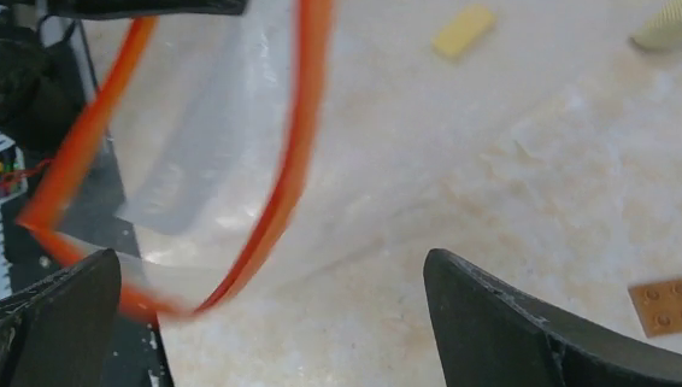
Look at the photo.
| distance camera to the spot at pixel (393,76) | 44.2 centimeters. |
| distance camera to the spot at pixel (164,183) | 43.8 centimeters. |
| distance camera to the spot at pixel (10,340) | 8.3 centimeters. |
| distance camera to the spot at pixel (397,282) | 38.0 centimeters. |
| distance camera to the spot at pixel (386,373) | 35.8 centimeters. |
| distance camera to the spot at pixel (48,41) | 51.4 centimeters. |
